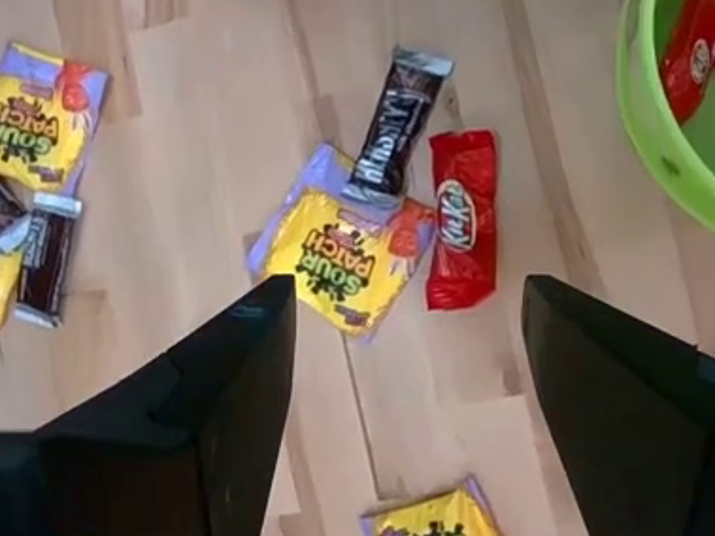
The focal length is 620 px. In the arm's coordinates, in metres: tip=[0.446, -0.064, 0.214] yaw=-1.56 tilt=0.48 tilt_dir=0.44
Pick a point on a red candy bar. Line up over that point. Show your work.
Red candy bar: at (459, 284)
Where the gripper would land: (475, 272)
Error right in the image ~ -0.008 m
Error up in the image ~ -0.006 m
Image right, in the arm's axes = (cos(yaw), sin(yaw)) = (cos(-1.56), sin(-1.56)) = (0.011, -1.000)
Image up, in the arm's axes = (-sin(yaw), cos(yaw)) = (1.000, 0.011)
Move = error right * image right + error up * image up = -0.008 * (0.011, -1.000) + (-0.006) * (1.000, 0.011) = (-0.006, 0.008) m
Goal = tip + move = (0.446, -0.064) + (-0.006, 0.008) = (0.440, -0.056) m
Length of the move = sqrt((-0.006)**2 + 0.008**2) = 0.010 m
Lined up already (within 0.02 m)? 0.010 < 0.02, so yes
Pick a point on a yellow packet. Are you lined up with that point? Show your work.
Yellow packet: at (33, 125)
Where the gripper would land: (475, 272)
Error right in the image ~ -0.254 m
Error up in the image ~ 0.083 m
Image right, in the arm's axes = (cos(yaw), sin(yaw)) = (cos(-1.56), sin(-1.56)) = (0.011, -1.000)
Image up, in the arm's axes = (-sin(yaw), cos(yaw)) = (1.000, 0.011)
Move = error right * image right + error up * image up = -0.254 * (0.011, -1.000) + 0.083 * (1.000, 0.011) = (0.080, 0.255) m
Goal = tip + move = (0.446, -0.064) + (0.080, 0.255) = (0.526, 0.191) m
Length of the move = sqrt(0.080**2 + 0.255**2) = 0.267 m
Lined up (within 0.02 m)? 0.267 >= 0.02, so no
